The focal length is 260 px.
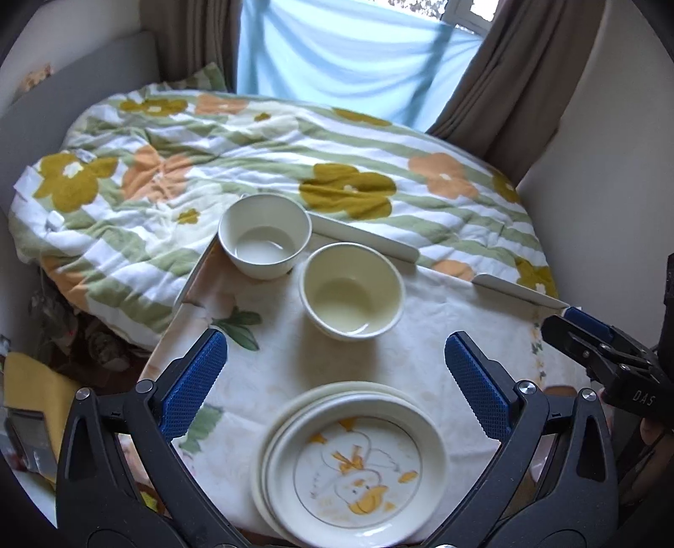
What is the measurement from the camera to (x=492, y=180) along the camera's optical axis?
1.025m

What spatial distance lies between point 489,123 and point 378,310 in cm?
129.3

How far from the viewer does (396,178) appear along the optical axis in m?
0.833

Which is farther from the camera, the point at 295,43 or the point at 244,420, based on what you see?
the point at 295,43

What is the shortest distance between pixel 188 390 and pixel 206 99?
128.1cm

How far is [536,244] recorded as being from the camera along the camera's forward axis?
845 mm

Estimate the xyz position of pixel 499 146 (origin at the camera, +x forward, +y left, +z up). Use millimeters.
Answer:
(1152, -931, 651)

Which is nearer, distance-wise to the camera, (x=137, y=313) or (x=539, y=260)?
(x=137, y=313)

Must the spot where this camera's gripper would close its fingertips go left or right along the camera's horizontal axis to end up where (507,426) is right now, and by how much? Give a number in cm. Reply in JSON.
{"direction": "right", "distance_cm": 5.2}

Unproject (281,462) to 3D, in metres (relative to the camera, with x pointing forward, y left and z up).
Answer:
(0.189, 0.053, -0.193)

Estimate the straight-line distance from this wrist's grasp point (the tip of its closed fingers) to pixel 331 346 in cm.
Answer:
18.0

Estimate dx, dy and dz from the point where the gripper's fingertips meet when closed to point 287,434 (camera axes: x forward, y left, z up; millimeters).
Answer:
(67, 45, -126)

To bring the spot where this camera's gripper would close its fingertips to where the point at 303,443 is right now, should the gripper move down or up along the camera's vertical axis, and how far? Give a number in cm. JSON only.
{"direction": "down", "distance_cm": 14.6}

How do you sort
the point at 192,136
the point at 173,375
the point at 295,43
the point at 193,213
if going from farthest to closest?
the point at 295,43
the point at 192,136
the point at 193,213
the point at 173,375

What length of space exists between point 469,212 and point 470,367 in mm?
894

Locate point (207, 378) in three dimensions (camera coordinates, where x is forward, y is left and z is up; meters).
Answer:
(0.085, 0.050, -0.046)

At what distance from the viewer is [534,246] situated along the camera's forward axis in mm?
834

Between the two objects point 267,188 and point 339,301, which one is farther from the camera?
point 267,188

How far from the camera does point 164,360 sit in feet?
0.747

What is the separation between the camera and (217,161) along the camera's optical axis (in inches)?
29.44

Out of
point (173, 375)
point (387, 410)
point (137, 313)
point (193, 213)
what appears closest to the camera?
point (173, 375)

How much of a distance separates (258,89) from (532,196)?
1.626m

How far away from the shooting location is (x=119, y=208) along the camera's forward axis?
55.3 centimetres

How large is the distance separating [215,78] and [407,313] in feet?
4.660

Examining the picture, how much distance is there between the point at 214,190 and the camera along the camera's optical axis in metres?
0.668

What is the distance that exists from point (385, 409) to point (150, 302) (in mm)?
531

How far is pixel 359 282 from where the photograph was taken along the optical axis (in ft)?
1.110
